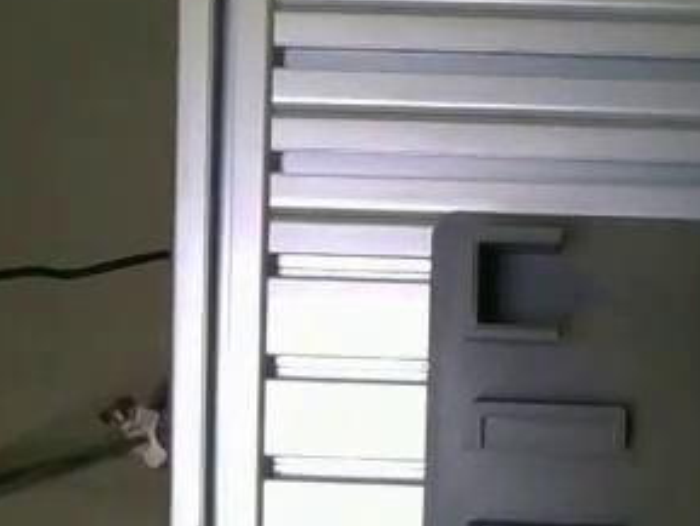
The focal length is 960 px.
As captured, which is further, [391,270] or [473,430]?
[391,270]

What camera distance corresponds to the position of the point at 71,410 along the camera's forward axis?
126.6 centimetres

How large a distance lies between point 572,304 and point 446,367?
5.4 centimetres

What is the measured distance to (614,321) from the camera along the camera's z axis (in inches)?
13.97

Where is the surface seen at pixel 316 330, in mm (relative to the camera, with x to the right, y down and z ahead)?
(-13, 27, 381)

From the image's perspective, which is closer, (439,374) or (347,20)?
(439,374)

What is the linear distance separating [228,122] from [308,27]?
48mm

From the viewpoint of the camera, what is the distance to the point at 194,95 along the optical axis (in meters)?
0.395

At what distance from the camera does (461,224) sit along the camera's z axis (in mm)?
370

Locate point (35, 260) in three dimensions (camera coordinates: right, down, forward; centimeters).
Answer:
(-39.2, 0.2, 128.9)

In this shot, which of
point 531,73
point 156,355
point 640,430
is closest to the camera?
point 640,430

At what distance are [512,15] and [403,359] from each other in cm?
13.8

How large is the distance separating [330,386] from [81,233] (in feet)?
3.160

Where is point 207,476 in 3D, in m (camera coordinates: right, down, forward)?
(-0.056, 0.084, 0.383)

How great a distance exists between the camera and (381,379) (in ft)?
1.233

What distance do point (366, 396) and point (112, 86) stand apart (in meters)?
0.996

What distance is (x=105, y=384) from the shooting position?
1260mm

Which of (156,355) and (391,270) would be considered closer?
(391,270)

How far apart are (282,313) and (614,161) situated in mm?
141

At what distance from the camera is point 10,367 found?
128.3 cm

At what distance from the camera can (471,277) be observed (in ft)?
1.074

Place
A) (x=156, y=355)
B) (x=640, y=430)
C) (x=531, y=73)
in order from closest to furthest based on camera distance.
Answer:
(x=640, y=430) < (x=531, y=73) < (x=156, y=355)

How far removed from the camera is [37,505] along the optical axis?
1.267 m
